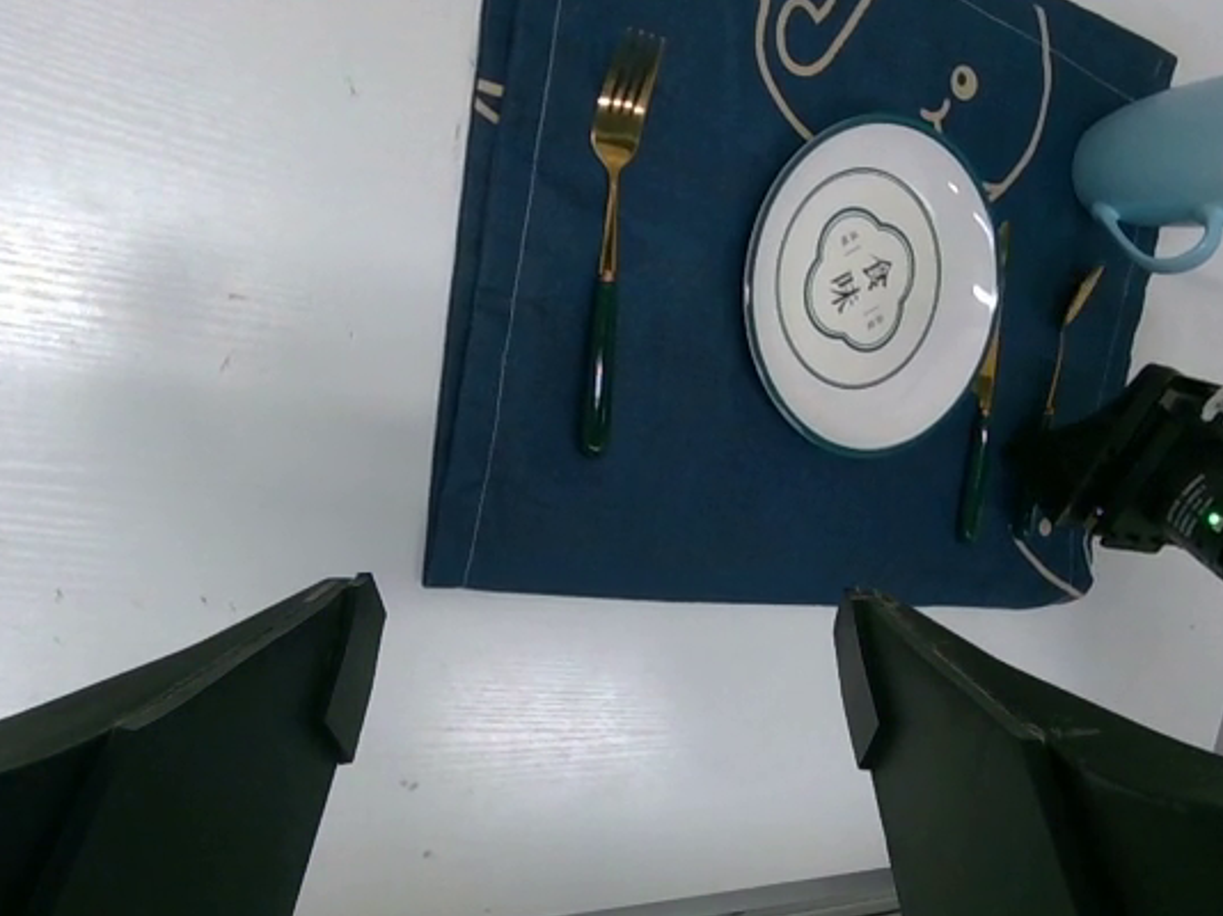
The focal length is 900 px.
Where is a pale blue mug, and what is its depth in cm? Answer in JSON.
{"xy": [1212, 154], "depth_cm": 47.2}
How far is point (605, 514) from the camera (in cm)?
44.8
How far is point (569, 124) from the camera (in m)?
0.40
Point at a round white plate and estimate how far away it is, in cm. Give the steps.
Pixel: (871, 266)
Edges: (871, 117), (871, 452)
Size in the image = 452 − 117 = 335 px
True size ≈ 17.8 cm
Depth = focal length × true size ÷ size in the image = 900 × 17.8 ÷ 335 = 47.8 cm
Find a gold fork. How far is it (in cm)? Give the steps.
Pixel: (630, 79)
Edges: (579, 434), (635, 31)
Size in the image = √((635 − 579)² + (434 − 31)²) = 407 px
True size ≈ 18.5 cm
Depth = focal length × true size ÷ size in the image = 900 × 18.5 ÷ 407 = 40.9 cm
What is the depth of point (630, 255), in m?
0.43
